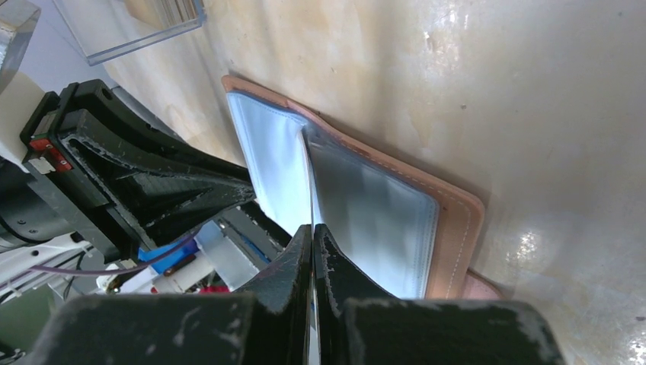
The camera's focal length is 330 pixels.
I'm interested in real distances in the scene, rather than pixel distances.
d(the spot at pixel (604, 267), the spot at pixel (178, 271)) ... 1035 mm
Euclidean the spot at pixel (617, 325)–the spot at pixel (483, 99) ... 72 mm
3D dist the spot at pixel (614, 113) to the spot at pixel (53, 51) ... 777 mm
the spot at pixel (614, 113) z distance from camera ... 66 mm
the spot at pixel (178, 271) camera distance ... 961 mm
